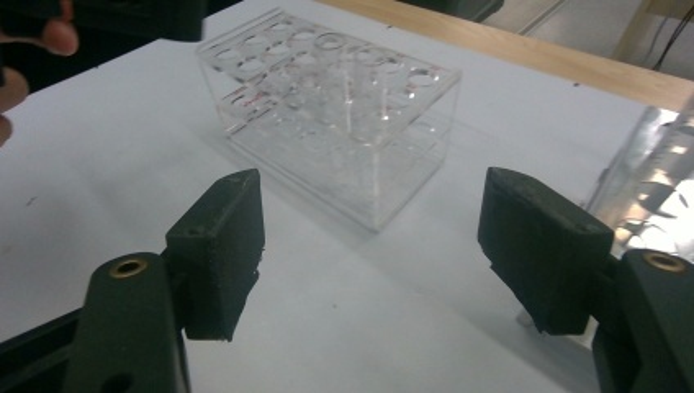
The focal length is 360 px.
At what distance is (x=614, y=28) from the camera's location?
5.849ft

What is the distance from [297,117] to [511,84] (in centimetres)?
21.5

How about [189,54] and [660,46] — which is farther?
[660,46]

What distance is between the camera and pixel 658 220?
130mm

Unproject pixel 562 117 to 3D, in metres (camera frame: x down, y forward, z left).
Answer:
(-0.063, 0.282, -0.172)

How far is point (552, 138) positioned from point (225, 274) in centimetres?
27.2

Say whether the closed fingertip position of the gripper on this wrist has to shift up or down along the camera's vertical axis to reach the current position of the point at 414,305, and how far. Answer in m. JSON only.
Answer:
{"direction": "down", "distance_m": 0.052}

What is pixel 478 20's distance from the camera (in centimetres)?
168.7

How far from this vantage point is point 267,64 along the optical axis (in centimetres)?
22.5

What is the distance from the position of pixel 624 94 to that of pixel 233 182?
388 millimetres

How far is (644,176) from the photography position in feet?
0.47

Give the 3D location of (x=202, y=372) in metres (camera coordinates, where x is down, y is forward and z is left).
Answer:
(0.086, 0.173, 0.071)

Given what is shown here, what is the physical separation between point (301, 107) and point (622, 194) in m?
0.15

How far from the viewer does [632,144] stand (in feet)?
0.52

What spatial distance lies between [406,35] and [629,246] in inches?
12.71

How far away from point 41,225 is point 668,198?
345 mm

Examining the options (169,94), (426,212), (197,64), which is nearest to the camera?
(426,212)

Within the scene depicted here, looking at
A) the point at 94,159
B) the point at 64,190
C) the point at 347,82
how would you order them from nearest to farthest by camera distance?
the point at 347,82 → the point at 64,190 → the point at 94,159

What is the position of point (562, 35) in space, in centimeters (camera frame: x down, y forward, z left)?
(-80.7, 176.9, -108.0)

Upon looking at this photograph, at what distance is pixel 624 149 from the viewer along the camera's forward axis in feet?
0.52

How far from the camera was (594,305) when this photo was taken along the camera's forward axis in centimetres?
7.0

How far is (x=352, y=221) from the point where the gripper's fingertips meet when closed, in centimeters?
11.6

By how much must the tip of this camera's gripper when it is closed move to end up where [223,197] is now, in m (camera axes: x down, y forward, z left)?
(-0.006, -0.028, 0.038)

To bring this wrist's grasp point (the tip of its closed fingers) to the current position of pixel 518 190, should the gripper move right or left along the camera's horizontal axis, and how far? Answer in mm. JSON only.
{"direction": "right", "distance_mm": 32}

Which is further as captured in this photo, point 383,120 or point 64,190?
point 64,190

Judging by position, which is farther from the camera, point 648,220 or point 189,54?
point 189,54

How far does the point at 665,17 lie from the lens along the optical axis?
1134 millimetres
